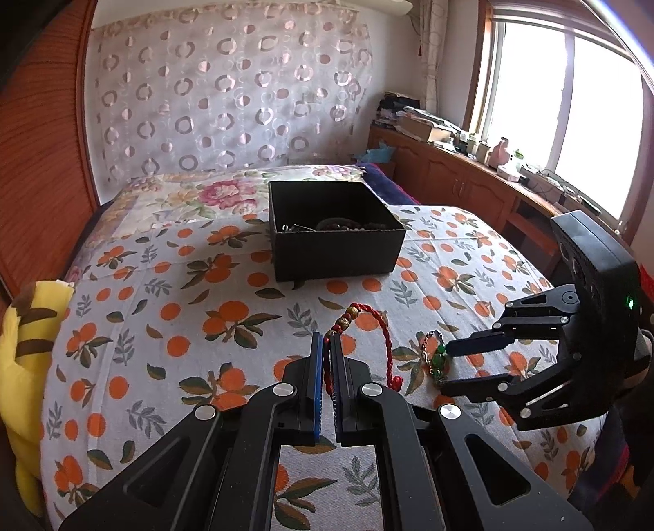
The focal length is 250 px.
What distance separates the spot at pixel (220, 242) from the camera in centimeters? about 28.5 centimeters
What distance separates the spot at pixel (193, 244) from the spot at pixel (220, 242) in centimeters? about 3.6 centimeters
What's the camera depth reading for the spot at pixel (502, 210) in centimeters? about 110.7 centimeters
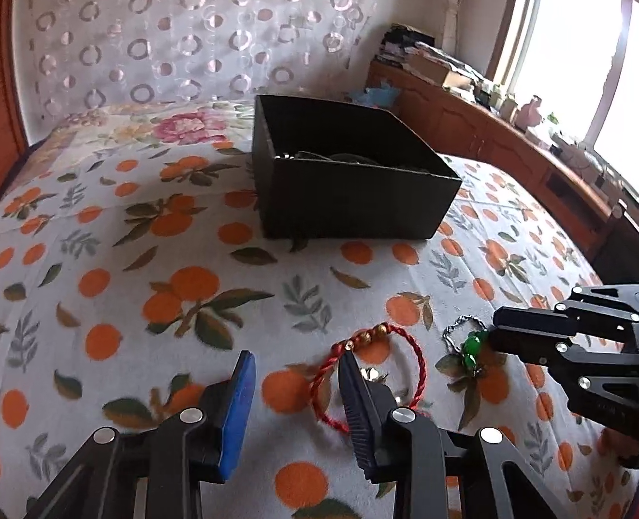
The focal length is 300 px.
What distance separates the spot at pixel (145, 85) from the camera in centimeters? about 142.3 centimeters
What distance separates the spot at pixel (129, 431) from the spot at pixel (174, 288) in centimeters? about 7.8 centimeters
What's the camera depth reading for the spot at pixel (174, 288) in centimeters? about 14.4 centimeters
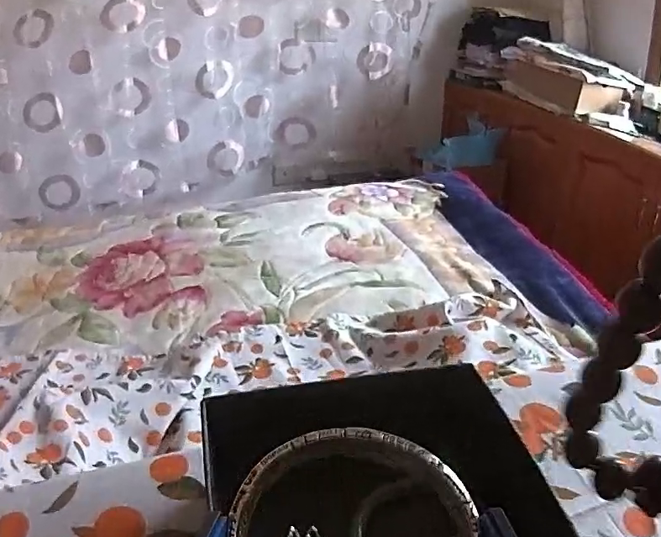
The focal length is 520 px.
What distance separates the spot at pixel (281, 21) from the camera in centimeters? about 181.1 centimeters
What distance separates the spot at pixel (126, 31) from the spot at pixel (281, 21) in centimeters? about 56.7 centimeters
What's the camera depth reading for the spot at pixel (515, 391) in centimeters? about 30.1 centimeters
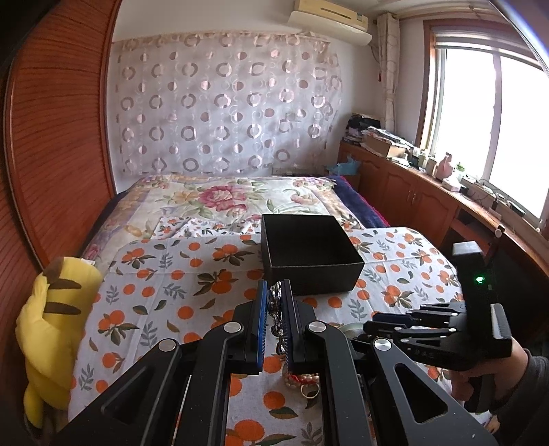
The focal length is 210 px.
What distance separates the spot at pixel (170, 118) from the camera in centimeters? about 160.7 centimeters
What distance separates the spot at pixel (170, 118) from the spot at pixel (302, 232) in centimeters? about 194.3 centimeters
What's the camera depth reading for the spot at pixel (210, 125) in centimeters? about 175.2 centimeters
